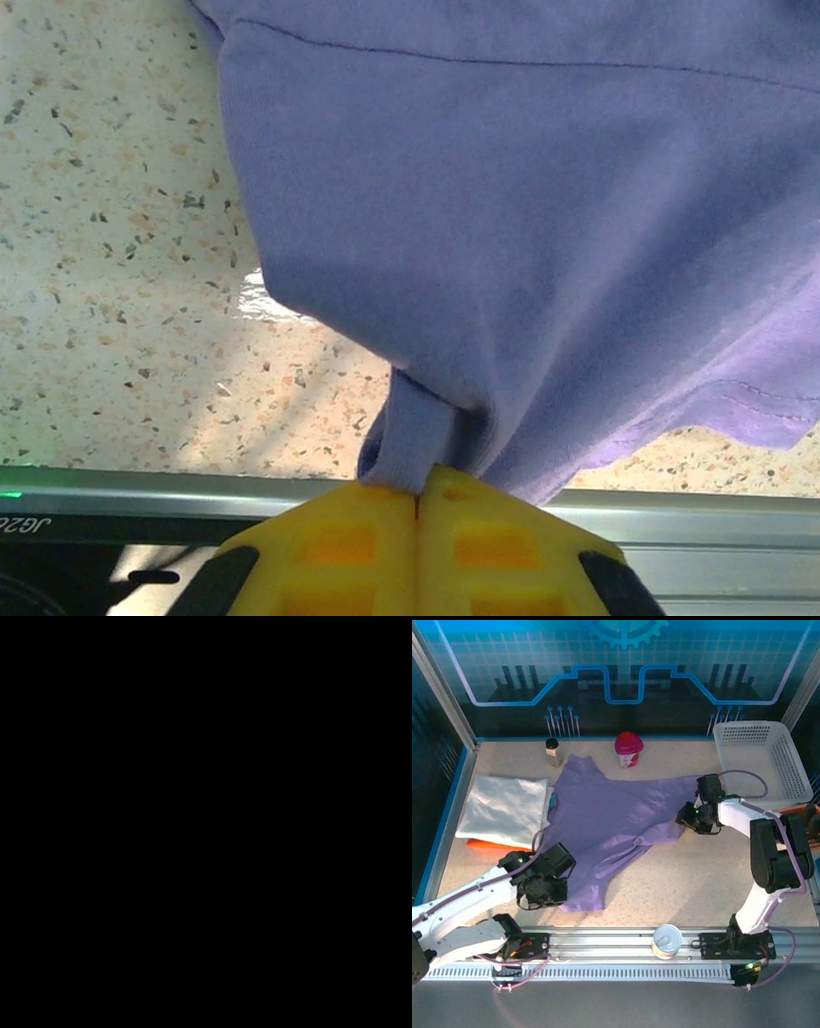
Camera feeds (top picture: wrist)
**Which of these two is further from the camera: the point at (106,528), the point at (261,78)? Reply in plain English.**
Farther: the point at (106,528)

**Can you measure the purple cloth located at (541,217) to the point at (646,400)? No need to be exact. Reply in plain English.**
Just about 6 centimetres.

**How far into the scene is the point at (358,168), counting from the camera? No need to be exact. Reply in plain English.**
The camera is 11 centimetres from the point at (358,168).

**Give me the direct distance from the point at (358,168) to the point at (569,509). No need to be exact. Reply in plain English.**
I get 14 centimetres.

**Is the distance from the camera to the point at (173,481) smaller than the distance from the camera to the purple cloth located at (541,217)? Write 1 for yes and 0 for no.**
0

